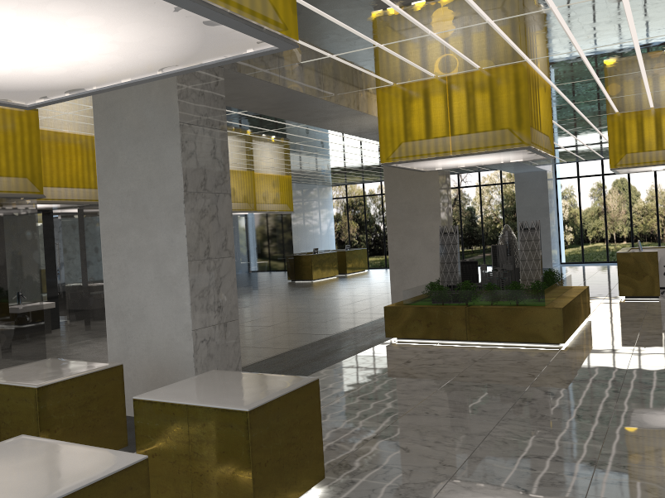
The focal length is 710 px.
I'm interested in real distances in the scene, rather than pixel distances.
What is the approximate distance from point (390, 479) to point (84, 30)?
5.64m

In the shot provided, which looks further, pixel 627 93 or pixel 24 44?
pixel 627 93

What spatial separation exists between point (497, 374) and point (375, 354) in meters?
2.95

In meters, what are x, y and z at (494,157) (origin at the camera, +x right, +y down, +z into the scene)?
(3.55, -2.09, 17.76)

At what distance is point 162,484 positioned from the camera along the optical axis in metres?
6.58

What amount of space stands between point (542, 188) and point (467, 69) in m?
28.8

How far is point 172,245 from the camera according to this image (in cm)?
1007

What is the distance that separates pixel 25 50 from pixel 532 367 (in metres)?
11.5

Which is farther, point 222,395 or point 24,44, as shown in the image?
point 222,395

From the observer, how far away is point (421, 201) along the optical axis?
22939 millimetres

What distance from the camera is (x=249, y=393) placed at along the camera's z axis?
6.84 metres

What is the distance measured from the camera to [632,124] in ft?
83.9

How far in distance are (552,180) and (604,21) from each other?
32866 millimetres

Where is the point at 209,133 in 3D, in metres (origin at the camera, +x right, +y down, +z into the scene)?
(-1.83, -1.76, 10.68)

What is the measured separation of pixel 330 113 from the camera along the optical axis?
16701mm

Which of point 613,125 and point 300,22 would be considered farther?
point 613,125

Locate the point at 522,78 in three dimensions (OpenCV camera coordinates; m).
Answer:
(3.72, -3.49, 16.00)

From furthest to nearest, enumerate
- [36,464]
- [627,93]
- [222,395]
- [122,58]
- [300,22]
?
[627,93] > [300,22] > [222,395] > [122,58] > [36,464]

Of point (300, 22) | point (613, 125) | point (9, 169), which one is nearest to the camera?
point (300, 22)

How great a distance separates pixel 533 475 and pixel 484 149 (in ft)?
30.6

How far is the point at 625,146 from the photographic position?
84.2 ft

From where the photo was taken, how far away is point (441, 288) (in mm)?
17844

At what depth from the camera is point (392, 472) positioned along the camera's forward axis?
26.8 ft
